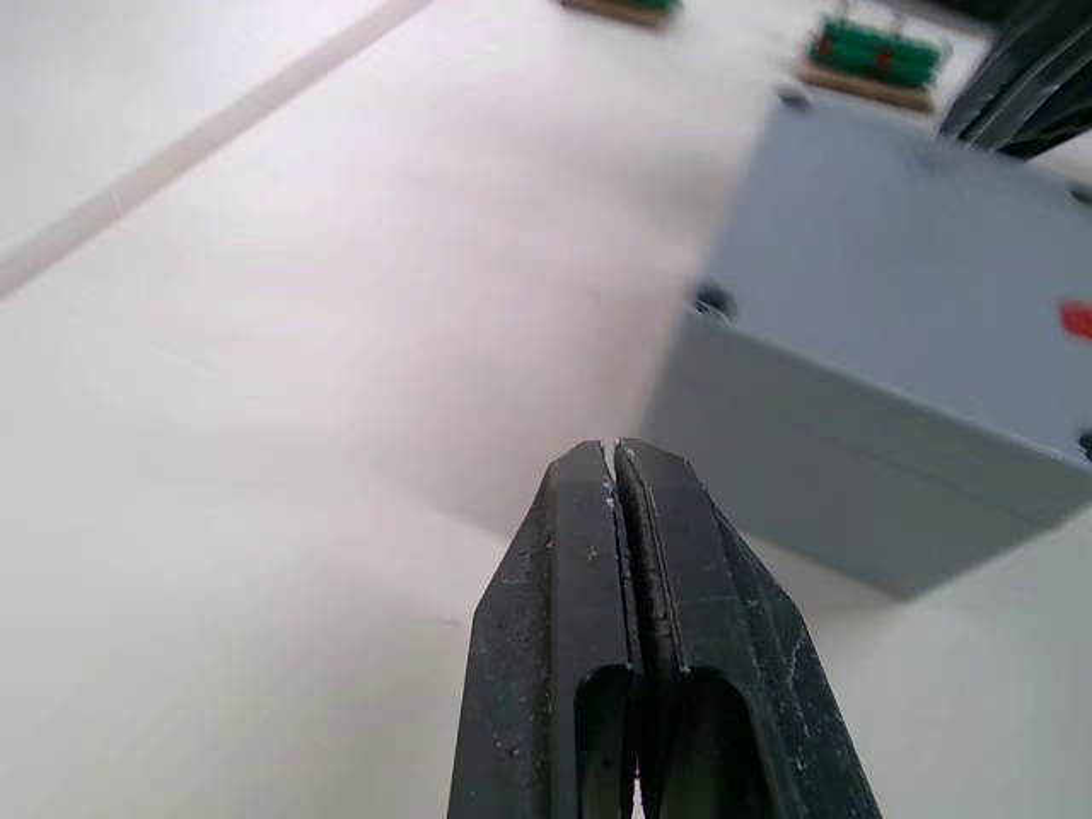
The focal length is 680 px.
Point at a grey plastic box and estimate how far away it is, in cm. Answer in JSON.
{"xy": [884, 413], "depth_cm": 11.0}
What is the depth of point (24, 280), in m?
0.171
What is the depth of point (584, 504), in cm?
7.4
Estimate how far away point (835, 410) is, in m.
0.114
